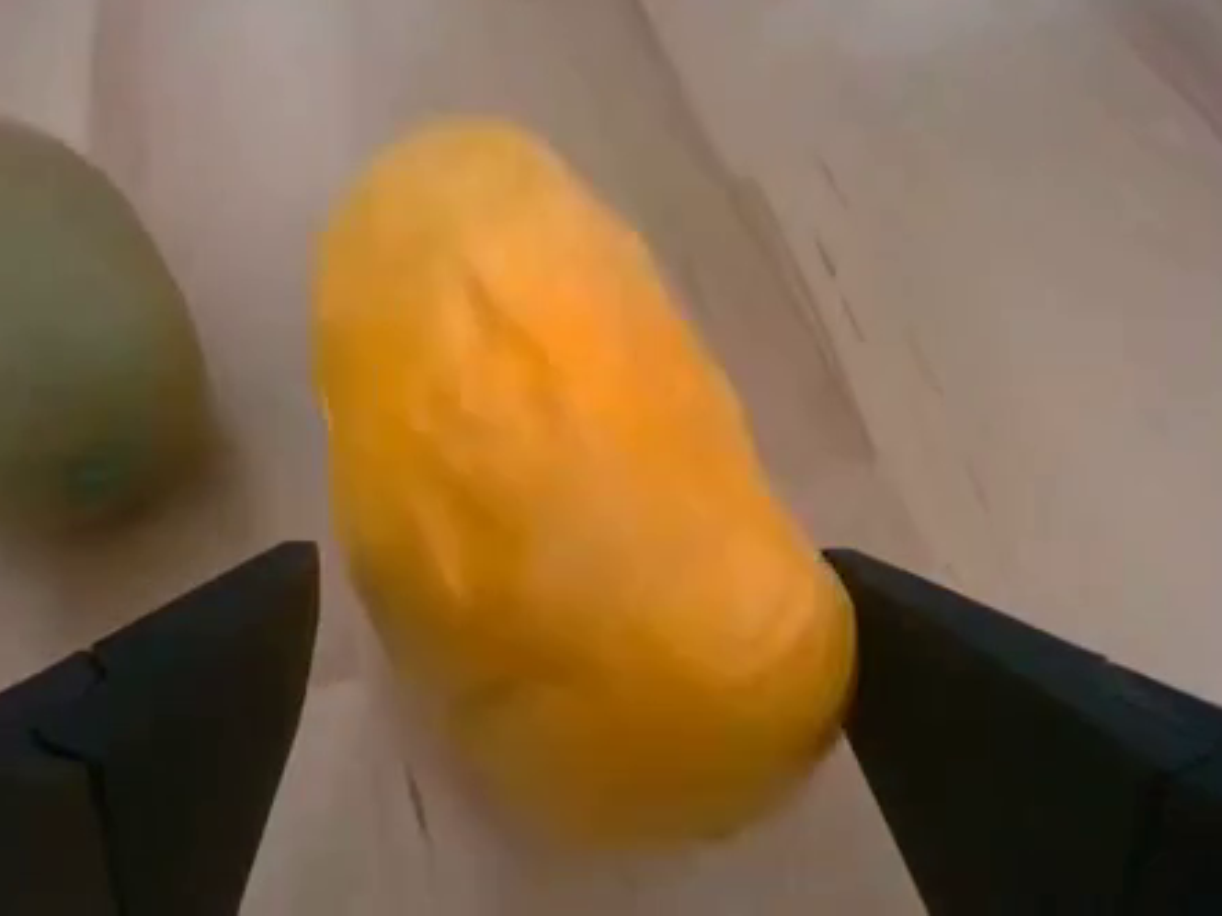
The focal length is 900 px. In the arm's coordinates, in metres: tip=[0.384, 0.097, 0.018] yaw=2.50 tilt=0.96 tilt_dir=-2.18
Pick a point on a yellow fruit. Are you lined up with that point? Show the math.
Yellow fruit: pixel (561, 475)
Spot straight below the gripper: (585, 576)
Error right in the picture ≈ -0.004 m
Error up in the picture ≈ -0.003 m
Picture right, in the arm's axes = (cos(yaw), sin(yaw)) = (cos(2.50), sin(2.50)) = (-0.801, 0.598)
Picture up, in the arm's axes = (-sin(yaw), cos(yaw)) = (-0.598, -0.801)
Move = error right · picture right + error up · picture up = -0.004 · (-0.801, 0.598) + (-0.003) · (-0.598, -0.801) = (0.005, 0.000) m
Target = tip + move = (0.384, 0.097) + (0.005, 0.000) = (0.389, 0.097) m
Distance to move = √(0.005² + 0.000²) = 0.005 m
Lined up (within 0.02 m)? 0.005 < 0.02, so yes
